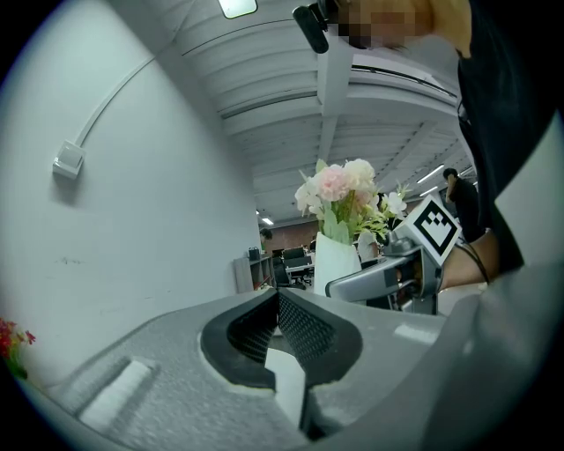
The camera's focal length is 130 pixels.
> Which is the far one, the point at column 171, row 306 or the point at column 338, row 237?
Of the two, the point at column 171, row 306 and the point at column 338, row 237, the farther is the point at column 171, row 306.
> Quick one: depth of the point at column 217, row 116? Measure in centimetres.
The z-distance from the camera to the point at column 217, row 116 is 110 centimeters.
> What depth would a depth sensor at the camera report for the point at column 245, row 114? Measure in centimetres.
The point at column 245, row 114 lies at roughly 124 centimeters from the camera.
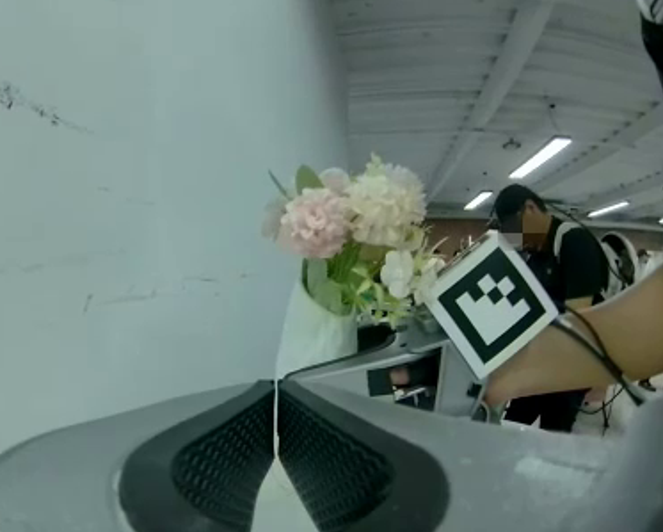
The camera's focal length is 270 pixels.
> Which is the far one, the point at column 178, row 394 or the point at column 68, row 420?
Of the two, the point at column 178, row 394 and the point at column 68, row 420, the farther is the point at column 178, row 394.
> Quick one: depth of the point at column 493, row 61? Measure in centimetres.
The z-distance from the camera to the point at column 493, row 61 is 171 centimeters.
> What depth would a depth sensor at the camera report for the point at column 429, row 125? Measure in centimetres.
The point at column 429, row 125 lies at roughly 279 centimeters from the camera.
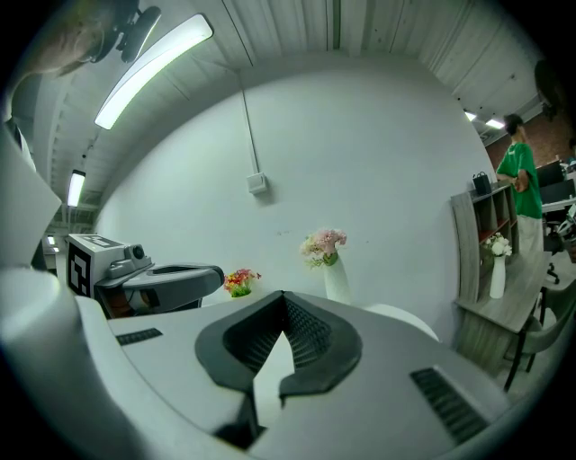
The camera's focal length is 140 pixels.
> Which is the far one, the point at column 409, row 216 or the point at column 288, row 124?
Of the two, the point at column 409, row 216 and the point at column 288, row 124, the farther is the point at column 288, row 124.
> Quick one: depth of the point at column 359, row 233? Measure in centimetres.
The z-distance from the camera to the point at column 359, row 233 is 58 centimeters.
> What depth would a depth sensor at the camera report for the point at column 226, row 126? Measure in centimetres.
The point at column 226, row 126 lies at roughly 75 centimeters from the camera.
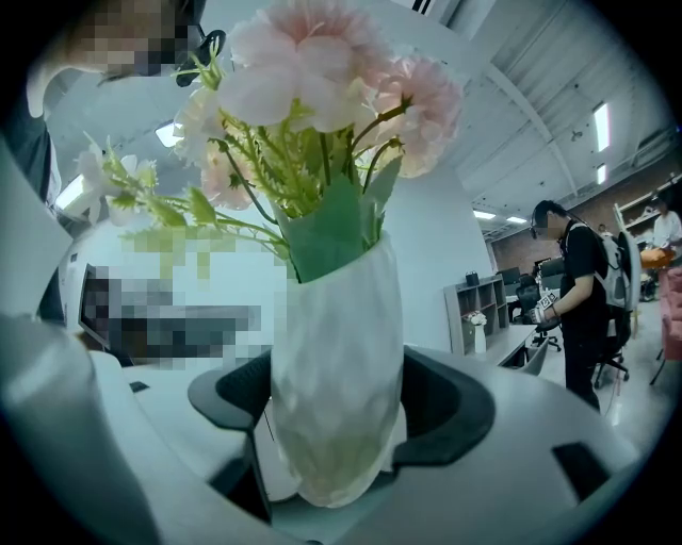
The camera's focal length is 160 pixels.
> Which is the far one, the point at column 464, row 227 or the point at column 406, row 328?
Of the two, the point at column 464, row 227 and the point at column 406, row 328, the farther is the point at column 464, row 227.
> Quick one: depth of the point at column 444, row 344? Measure in centimetres.
The z-distance from the camera to the point at column 444, row 344 is 120 centimeters.
> What depth would a depth sensor at the camera report for the point at column 421, row 296? Measure in centimetres.
The point at column 421, row 296 lies at roughly 126 centimeters from the camera.
